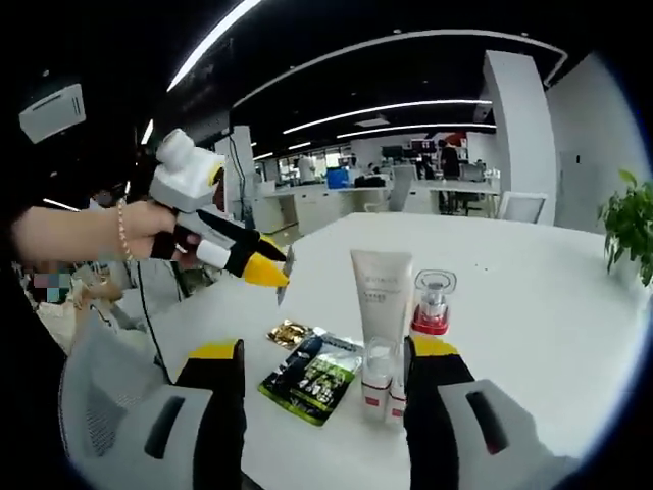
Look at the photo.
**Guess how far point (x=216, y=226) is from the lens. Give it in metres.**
About 0.243 metres.

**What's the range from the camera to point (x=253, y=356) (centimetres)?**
Its depth is about 32.3 centimetres.

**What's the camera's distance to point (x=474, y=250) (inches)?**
I'd estimate 22.1 inches.

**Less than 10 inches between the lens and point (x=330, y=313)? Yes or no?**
no

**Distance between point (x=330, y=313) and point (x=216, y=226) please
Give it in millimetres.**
Just about 279 millimetres.

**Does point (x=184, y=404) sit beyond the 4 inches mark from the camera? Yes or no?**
no

